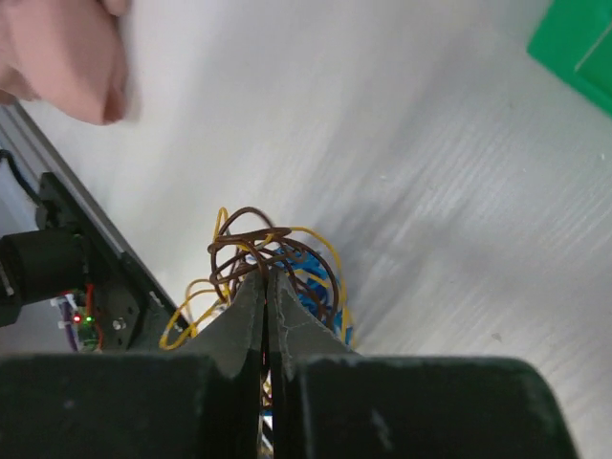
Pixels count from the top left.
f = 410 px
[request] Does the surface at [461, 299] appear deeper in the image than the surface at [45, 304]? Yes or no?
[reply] no
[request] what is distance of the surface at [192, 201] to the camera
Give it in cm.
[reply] 27.8 centimeters
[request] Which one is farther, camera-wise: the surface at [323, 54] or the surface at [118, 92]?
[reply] the surface at [118, 92]
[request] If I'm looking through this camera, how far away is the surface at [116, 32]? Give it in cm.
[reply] 29.4 centimeters
